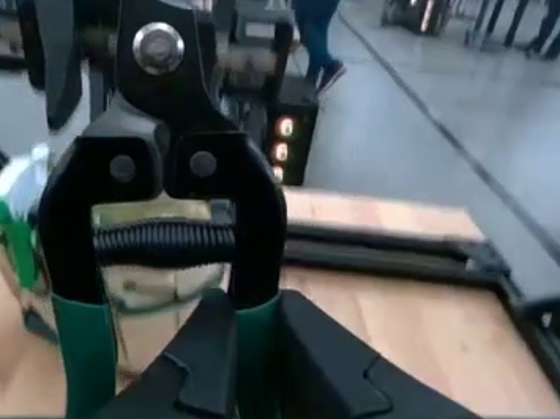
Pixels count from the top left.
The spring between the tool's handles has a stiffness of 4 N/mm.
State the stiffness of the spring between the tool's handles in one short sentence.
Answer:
The spring's stiffness is 4 N/mm.
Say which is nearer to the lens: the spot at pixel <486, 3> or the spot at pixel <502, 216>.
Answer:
the spot at pixel <502, 216>
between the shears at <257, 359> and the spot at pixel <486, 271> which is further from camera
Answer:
the spot at pixel <486, 271>
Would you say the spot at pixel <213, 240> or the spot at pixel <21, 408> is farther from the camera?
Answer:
the spot at pixel <21, 408>
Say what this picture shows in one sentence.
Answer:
It shows a close-up of a spring-loaded cutting tool held by a gripper over a wooden work surface in a large indoor space.
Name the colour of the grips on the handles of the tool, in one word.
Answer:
Green
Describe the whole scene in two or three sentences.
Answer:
A black gripper holds a hand tool with a coiled spring and coloured grips above a light wooden surface. A black frame lies on the surface, and glowing numeric displays are visible behind the tool. In the blurry background, people's legs can be seen on a grey floor.
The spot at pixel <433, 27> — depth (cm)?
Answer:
589 centimetres
